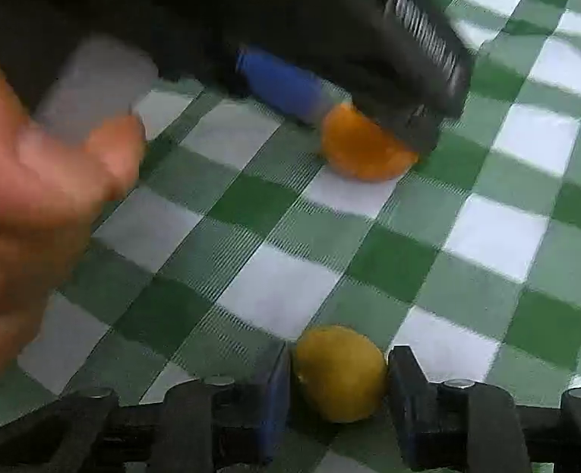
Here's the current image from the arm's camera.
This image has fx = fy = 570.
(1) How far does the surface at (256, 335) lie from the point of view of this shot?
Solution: About 19.1 cm.
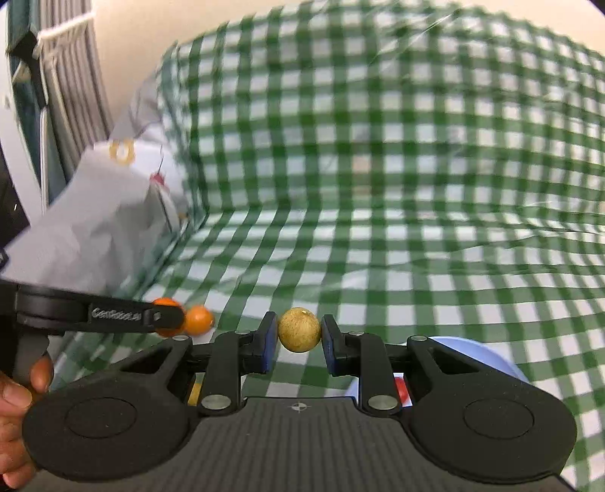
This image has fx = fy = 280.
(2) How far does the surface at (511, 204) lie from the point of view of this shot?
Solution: About 45.4 cm.
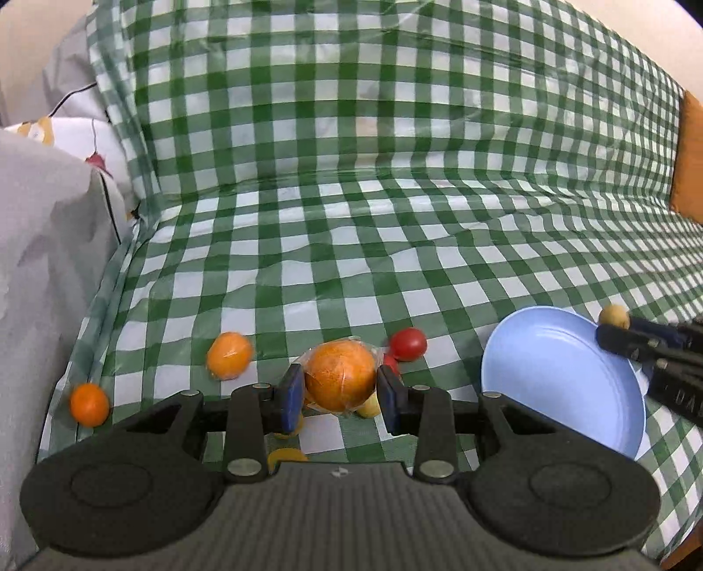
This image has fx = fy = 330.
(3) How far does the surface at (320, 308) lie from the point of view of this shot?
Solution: About 32.5 cm.
